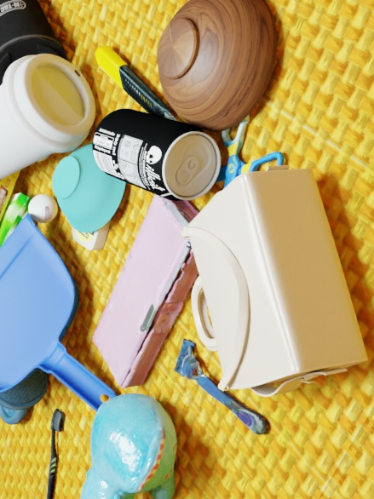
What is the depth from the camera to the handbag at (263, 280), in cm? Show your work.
Edges: (234, 178), (295, 386)
Physical size across the view ~ 20.5 cm
Apparent size = sqrt((295 - 234)**2 + (386 - 178)**2) = 217 px
Focal length ~ 780 px
Depth = focal length * physical size / apparent size = 780 * 20.5 / 217 = 73.7 cm
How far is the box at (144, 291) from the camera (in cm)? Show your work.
Edges: (190, 203), (113, 378)
Physical size across the view ~ 21.8 cm
Apparent size = sqrt((190 - 113)**2 + (378 - 203)**2) = 191 px
Depth = focal length * physical size / apparent size = 780 * 21.8 / 191 = 89.0 cm
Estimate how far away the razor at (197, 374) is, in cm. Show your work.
Edges: (182, 344), (266, 433)
Physical size across the view ~ 12.8 cm
Apparent size = sqrt((266 - 182)**2 + (433 - 344)**2) = 122 px
Depth = focal length * physical size / apparent size = 780 * 12.8 / 122 = 81.8 cm
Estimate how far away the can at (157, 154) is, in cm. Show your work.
Edges: (93, 138), (219, 172)
Physical size across the view ~ 14.0 cm
Apparent size = sqrt((219 - 93)**2 + (172 - 138)**2) = 131 px
Depth = focal length * physical size / apparent size = 780 * 14.0 / 131 = 83.4 cm
